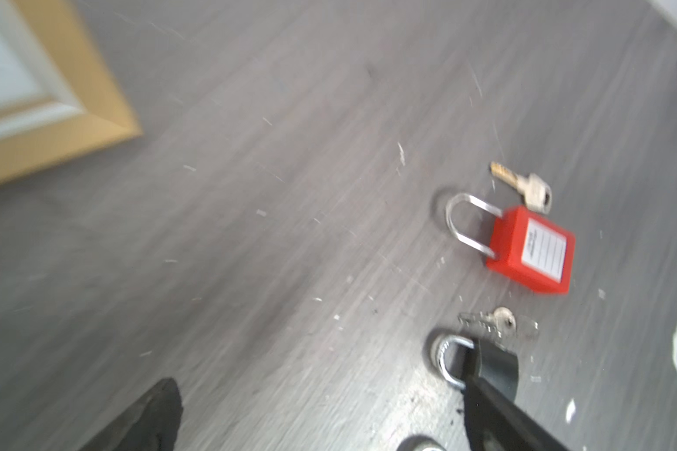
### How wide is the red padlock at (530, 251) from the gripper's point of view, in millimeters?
42

